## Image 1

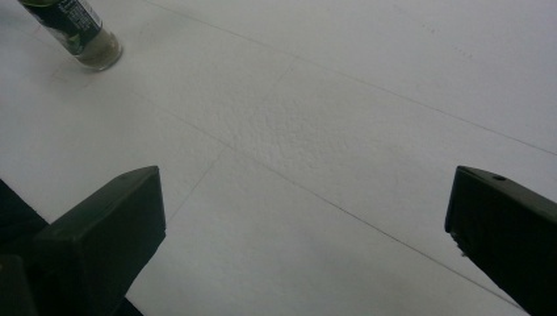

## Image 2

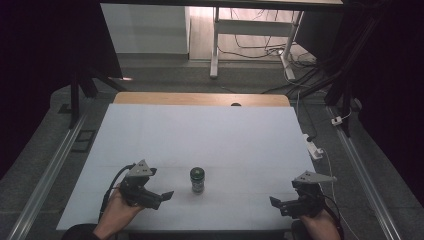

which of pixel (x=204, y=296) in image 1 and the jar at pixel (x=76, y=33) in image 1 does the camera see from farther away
jar at pixel (x=76, y=33) in image 1
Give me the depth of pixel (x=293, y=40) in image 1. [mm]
238
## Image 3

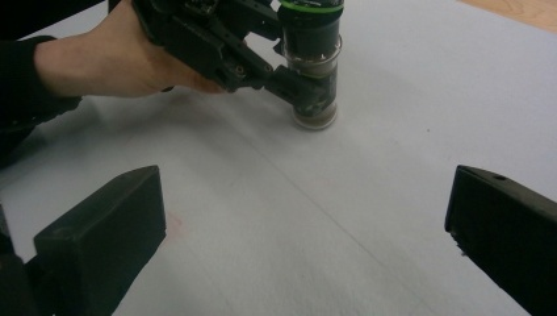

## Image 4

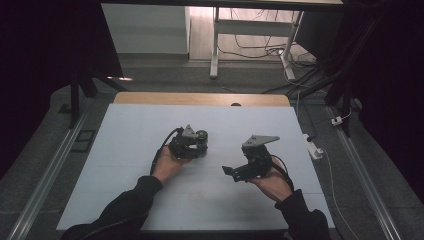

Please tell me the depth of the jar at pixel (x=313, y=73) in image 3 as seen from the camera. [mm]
198
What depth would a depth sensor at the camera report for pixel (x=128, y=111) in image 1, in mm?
226
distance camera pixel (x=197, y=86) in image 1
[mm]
229
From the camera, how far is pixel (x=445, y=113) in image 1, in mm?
191
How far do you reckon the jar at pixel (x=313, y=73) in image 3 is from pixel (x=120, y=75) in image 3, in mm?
139
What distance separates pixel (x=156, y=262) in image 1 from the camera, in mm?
170
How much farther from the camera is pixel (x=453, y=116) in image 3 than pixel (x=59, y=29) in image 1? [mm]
32
